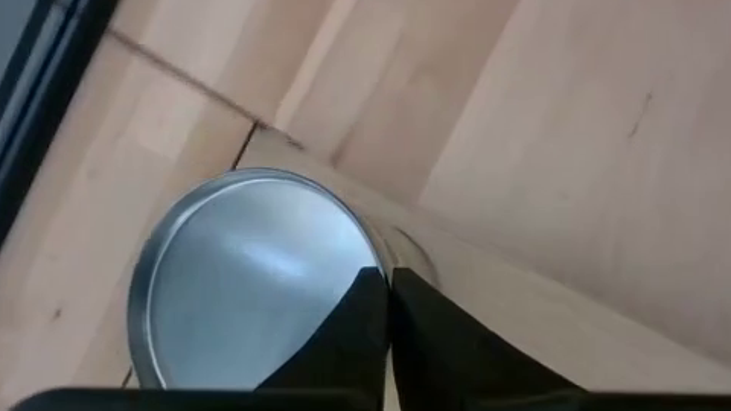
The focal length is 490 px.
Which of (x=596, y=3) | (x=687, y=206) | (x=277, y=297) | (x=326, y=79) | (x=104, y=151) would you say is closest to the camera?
(x=277, y=297)

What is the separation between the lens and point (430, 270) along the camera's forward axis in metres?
0.203

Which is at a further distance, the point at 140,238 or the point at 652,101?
the point at 140,238

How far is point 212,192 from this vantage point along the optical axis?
12.4cm

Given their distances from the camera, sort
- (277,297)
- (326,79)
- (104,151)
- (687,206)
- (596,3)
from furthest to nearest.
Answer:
(104,151) → (326,79) → (596,3) → (687,206) → (277,297)

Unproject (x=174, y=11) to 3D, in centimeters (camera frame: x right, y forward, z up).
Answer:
(-12.3, 30.7, 12.4)

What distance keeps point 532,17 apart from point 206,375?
0.731ft

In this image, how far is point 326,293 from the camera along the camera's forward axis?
0.386ft

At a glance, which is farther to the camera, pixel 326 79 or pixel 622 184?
pixel 326 79

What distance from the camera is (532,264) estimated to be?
234 mm

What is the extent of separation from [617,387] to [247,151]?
7.05 inches

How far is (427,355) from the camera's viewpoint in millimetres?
74

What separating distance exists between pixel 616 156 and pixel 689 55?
5.5 cm

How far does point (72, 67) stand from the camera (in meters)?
0.316

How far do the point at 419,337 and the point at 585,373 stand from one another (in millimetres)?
135

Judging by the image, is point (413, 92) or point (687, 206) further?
point (413, 92)

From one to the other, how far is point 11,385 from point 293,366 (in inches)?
13.39

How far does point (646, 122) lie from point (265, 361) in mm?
202

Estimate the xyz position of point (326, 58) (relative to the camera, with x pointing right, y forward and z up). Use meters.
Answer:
(-0.022, 0.275, 0.082)

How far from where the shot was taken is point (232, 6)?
11.65 inches

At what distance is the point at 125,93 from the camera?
309 mm

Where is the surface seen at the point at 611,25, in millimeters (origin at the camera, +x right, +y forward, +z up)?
(116, 239, 86)

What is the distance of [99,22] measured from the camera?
12.51 inches
